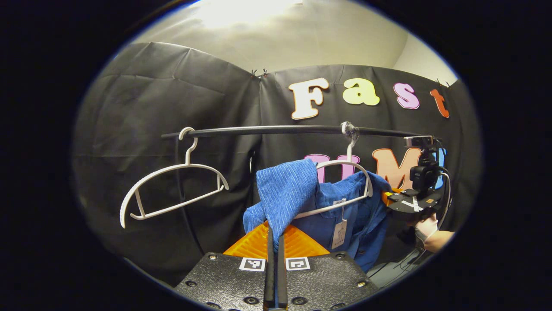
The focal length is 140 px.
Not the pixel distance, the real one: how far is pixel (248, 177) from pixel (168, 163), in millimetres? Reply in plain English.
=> As the crow flies, pixel (248, 177) to pixel (168, 163) is 532 mm.
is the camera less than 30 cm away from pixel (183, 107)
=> No
